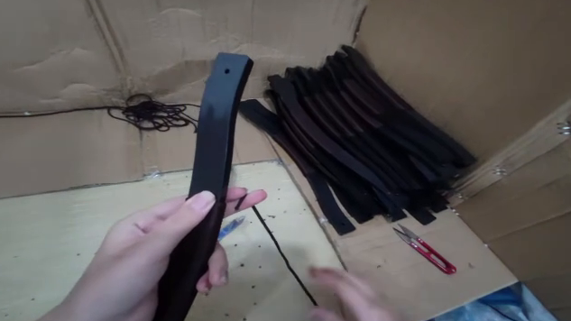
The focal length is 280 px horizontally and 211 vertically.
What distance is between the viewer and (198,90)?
571mm

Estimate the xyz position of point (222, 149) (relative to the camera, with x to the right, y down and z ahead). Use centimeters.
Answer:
(-4.2, -0.9, 19.3)

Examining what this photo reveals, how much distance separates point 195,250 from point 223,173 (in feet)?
0.230

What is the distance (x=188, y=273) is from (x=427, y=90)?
461 mm

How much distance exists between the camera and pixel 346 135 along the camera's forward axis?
0.433m

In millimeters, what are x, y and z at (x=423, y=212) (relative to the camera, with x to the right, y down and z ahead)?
(212, 106, 418)

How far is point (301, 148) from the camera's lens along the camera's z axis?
0.468 m

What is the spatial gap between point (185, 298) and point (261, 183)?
0.276m

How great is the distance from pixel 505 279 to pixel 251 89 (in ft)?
2.027

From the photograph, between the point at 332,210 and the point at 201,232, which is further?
the point at 332,210

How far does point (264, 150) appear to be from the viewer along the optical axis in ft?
1.670

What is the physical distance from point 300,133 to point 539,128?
11.98 inches

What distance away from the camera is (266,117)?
571 mm

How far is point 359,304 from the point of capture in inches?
9.37

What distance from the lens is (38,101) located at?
0.506 meters

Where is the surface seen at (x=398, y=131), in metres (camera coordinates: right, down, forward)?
(0.165, -0.055, 0.405)

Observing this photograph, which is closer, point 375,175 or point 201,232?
point 201,232

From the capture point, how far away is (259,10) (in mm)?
479

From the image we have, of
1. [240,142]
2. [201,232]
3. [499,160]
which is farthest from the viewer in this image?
[240,142]

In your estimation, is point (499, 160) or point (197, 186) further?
point (499, 160)

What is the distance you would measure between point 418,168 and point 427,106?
0.158 metres

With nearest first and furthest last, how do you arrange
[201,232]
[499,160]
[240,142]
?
[201,232]
[499,160]
[240,142]

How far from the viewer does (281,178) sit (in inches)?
18.30
